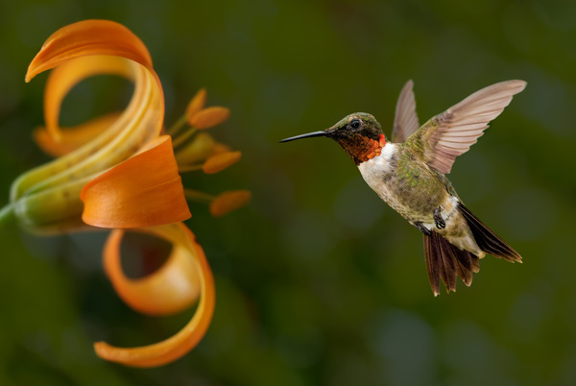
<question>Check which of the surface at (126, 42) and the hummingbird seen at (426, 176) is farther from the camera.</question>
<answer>The surface at (126, 42) is further away.</answer>
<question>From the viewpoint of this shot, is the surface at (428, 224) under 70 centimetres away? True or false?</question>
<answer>True.</answer>
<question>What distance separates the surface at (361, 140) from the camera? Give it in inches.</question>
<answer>That's 12.8 inches.</answer>
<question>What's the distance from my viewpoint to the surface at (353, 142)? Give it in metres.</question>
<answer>That's 0.324 metres.</answer>
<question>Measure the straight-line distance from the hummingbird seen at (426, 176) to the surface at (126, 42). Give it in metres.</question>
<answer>Somewhere around 0.146 metres.</answer>
